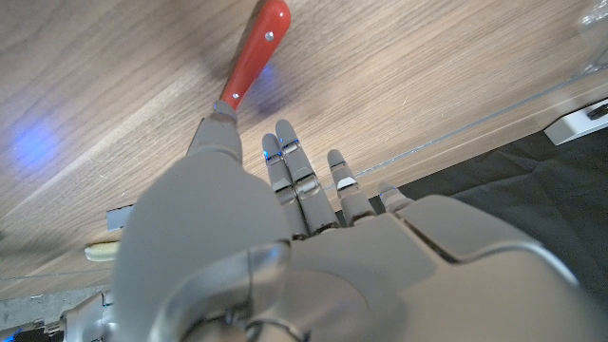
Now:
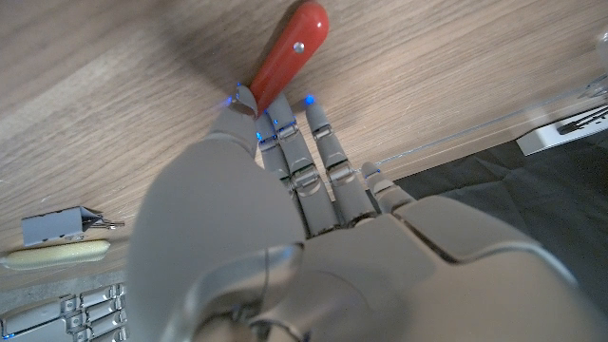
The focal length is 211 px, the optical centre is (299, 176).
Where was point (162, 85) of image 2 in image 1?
[209, 98]
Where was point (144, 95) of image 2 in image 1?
[197, 106]
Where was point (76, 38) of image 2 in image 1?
[162, 72]
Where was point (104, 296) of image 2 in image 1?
hidden
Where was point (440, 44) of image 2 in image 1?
[415, 46]
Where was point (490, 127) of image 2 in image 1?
[500, 116]
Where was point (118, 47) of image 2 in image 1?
[184, 75]
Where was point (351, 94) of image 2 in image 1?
[348, 94]
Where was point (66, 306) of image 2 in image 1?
hidden
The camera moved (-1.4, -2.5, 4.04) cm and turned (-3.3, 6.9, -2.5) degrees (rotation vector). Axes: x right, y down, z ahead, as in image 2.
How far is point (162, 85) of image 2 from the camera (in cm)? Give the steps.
In image 1: (209, 98)
Lens distortion: small, but non-square pixels can throw off triangulation
Depth by eye ≈ 11.8 cm
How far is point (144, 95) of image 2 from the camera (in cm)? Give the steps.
In image 1: (197, 106)
Lens distortion: small, but non-square pixels can throw off triangulation
Depth by eye ≈ 12.1 cm
